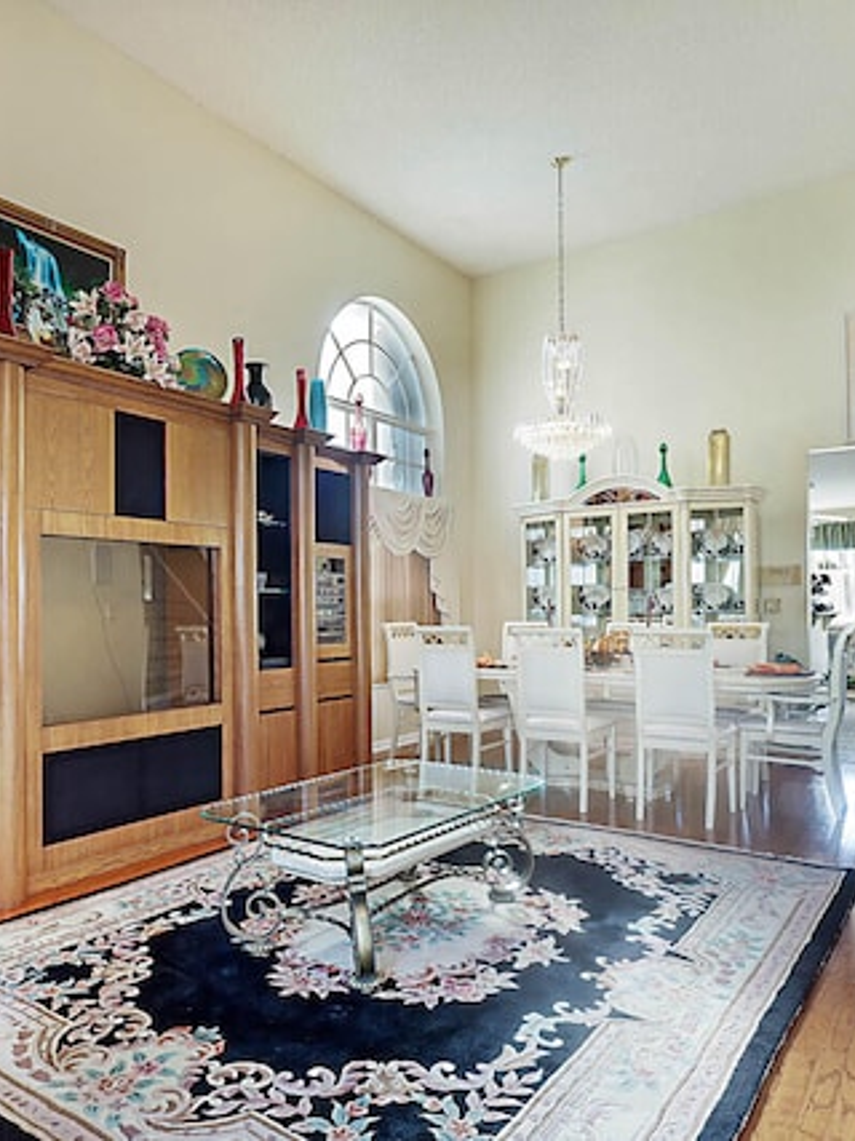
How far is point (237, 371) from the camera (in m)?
4.273
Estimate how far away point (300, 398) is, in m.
4.764
